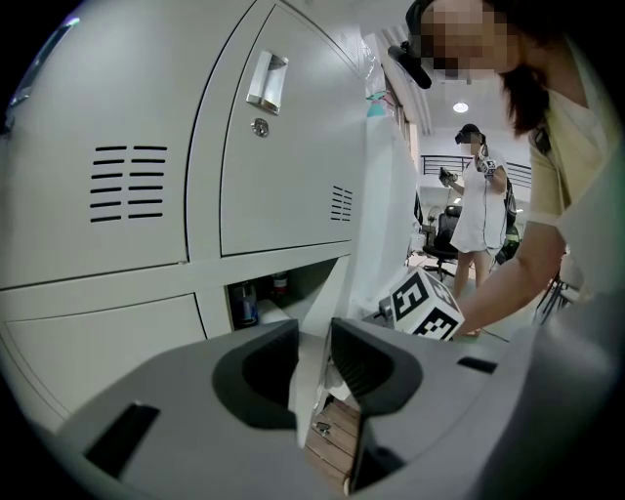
### Depth to pixel x=351, y=198, please. Answer in millimeters. Answer in JSON.
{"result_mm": 289}

### Tell me how far into the scene pixel x=213, y=204 sits, measured from the camera. Answer in millimeters. Answer in JSON.
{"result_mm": 117}

### Identify the one closer to the camera: pixel x=395, y=181 or pixel x=427, y=139. Answer in JSON.
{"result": "pixel x=395, y=181"}

### What's the depth of pixel x=184, y=266 in this frame? Answer in millimeters. Answer in JSON.
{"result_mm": 108}

### Quick one: depth of pixel x=423, y=199? Answer in millimeters. Answer in JSON.
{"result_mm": 4821}

### depth from camera for pixel x=276, y=157
Answer in millimeters. Answer in JSON.
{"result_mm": 153}

